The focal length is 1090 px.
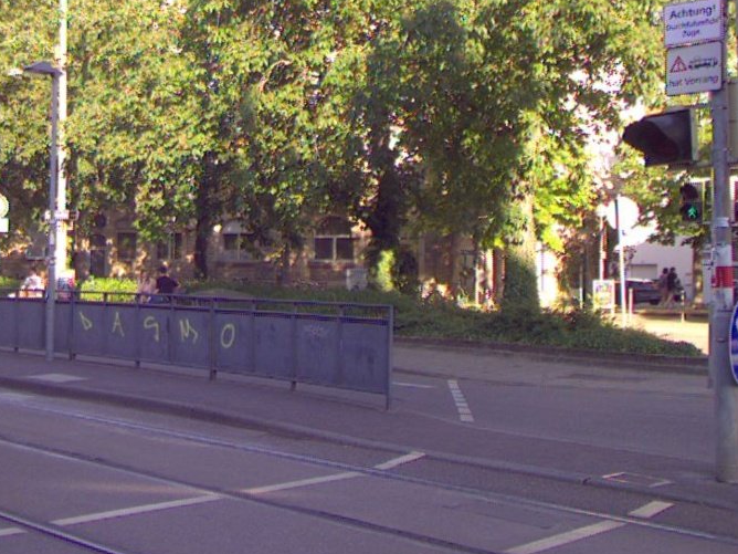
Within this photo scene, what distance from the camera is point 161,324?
13.7m

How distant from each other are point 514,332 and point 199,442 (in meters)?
11.9

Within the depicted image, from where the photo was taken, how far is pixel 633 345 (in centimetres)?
1862

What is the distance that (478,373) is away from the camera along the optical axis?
16.4m

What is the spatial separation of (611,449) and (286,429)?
8.40ft

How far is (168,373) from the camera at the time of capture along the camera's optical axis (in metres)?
11.8

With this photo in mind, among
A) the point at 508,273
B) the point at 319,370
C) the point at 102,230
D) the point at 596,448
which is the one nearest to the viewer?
the point at 596,448

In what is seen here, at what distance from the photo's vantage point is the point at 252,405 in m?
10.1

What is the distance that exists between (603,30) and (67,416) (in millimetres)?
11847

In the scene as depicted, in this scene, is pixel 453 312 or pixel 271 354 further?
pixel 453 312

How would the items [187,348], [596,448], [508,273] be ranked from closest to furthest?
[596,448] → [187,348] → [508,273]

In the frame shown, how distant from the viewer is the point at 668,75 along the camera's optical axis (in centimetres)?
861

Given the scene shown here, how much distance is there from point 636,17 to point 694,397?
671 cm

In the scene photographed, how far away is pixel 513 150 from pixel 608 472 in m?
11.8

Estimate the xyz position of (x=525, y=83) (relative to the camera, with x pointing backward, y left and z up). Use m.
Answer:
(-18.02, -2.34, 2.92)

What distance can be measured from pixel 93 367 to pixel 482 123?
1207cm

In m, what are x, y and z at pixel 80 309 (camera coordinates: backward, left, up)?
(-14.73, 4.00, -0.44)

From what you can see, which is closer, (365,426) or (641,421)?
(365,426)

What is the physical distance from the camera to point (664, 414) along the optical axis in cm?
1169

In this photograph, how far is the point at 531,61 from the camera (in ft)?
60.8

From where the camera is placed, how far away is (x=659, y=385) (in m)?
15.2

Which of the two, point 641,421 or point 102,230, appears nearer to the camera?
point 641,421

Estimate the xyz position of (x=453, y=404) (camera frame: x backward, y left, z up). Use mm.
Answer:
(-11652, -813, -1247)
